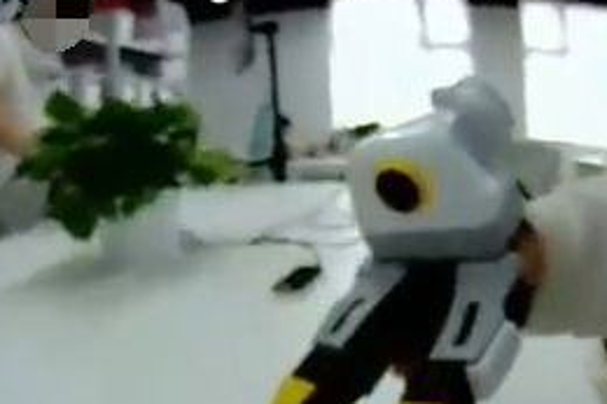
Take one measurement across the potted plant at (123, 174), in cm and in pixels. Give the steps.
Real size ≈ 23.8 cm
Edges: (95, 234), (157, 103)
Size in pixels = √((157 − 95)² + (234 − 103)²) = 145 px
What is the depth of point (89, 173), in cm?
72.0
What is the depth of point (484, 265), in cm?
21.2
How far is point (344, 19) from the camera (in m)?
4.830
